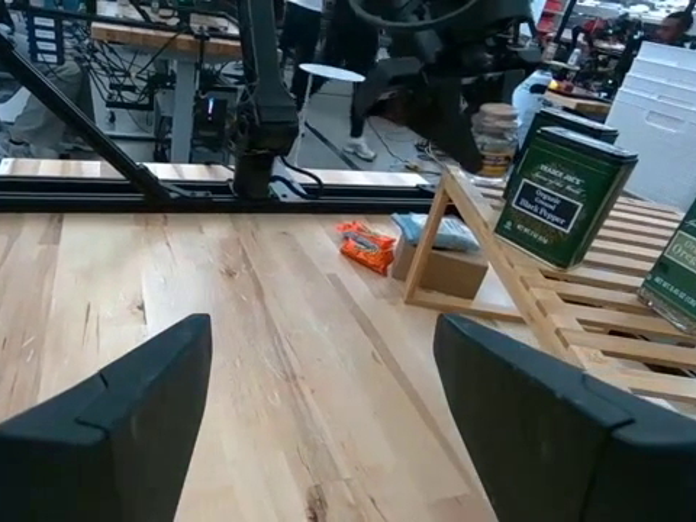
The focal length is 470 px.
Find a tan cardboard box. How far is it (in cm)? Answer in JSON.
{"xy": [454, 273], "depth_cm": 57.0}
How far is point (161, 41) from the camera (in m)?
1.878
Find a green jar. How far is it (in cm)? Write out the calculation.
Location: (570, 176)
Opposite edges: (528, 251), (592, 137)
Span in pixels = √((592 − 528)² + (251 − 137)²) = 131 px
Actual span ≈ 8.2 cm
Depth = focal length × actual span / span in pixels = 470 × 8.2 / 131 = 29.4 cm
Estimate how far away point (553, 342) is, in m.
0.257
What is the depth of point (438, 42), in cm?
38.4
